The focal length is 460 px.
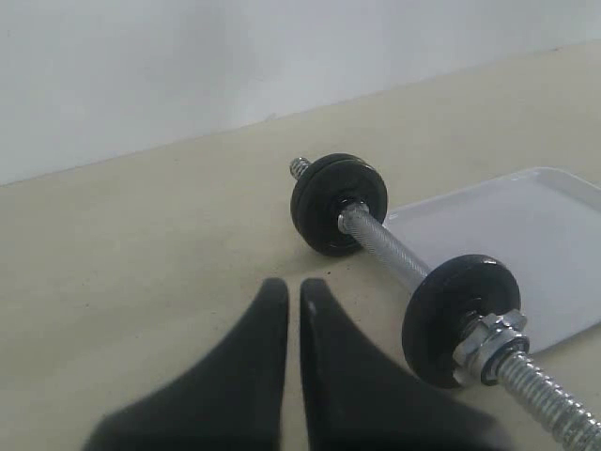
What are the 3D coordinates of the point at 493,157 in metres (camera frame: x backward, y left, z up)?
(-0.578, -0.242, 0.059)

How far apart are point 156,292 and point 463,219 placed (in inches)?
12.03

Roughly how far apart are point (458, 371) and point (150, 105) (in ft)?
1.745

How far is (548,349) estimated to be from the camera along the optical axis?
13.13 inches

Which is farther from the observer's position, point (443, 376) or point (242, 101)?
point (242, 101)

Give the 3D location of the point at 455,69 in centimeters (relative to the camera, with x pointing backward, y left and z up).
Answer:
(-86.1, -29.1, 25.1)

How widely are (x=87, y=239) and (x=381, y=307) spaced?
0.318 meters

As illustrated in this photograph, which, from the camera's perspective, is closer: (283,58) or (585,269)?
(585,269)

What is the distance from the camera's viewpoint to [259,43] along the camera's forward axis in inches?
26.56

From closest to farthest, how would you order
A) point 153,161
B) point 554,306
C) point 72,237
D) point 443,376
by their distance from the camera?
point 443,376
point 554,306
point 72,237
point 153,161

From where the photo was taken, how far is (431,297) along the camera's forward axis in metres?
0.282

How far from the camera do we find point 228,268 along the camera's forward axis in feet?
1.417

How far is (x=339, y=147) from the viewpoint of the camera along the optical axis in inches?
25.23

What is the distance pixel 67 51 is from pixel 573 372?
24.28 inches

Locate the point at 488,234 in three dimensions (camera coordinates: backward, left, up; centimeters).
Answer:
(-44.6, -18.3, -2.9)

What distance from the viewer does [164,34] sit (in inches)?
24.15

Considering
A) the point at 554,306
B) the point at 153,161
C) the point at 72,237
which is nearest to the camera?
the point at 554,306

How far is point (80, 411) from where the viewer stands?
1.036ft

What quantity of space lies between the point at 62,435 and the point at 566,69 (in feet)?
2.996

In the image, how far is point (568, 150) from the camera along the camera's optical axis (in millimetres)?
578

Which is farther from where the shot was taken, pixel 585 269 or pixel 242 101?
pixel 242 101

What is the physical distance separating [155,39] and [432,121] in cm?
40.4

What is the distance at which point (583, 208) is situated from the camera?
47.0 centimetres
